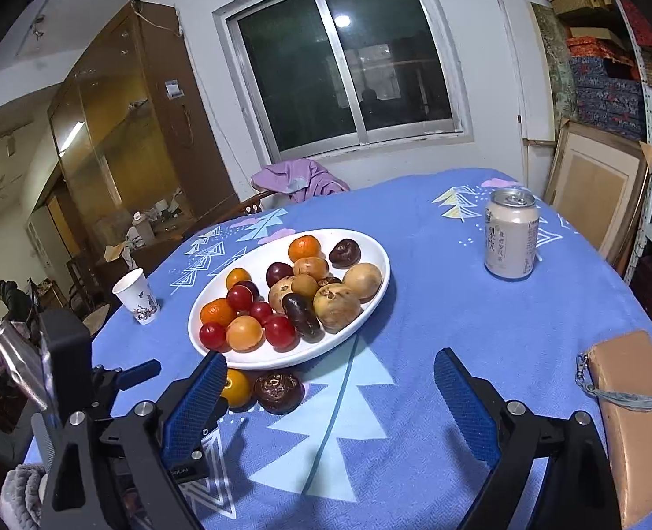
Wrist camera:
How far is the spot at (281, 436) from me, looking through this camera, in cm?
Close to 18.9 cm.
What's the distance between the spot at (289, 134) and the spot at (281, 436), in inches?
Close to 63.1 in.
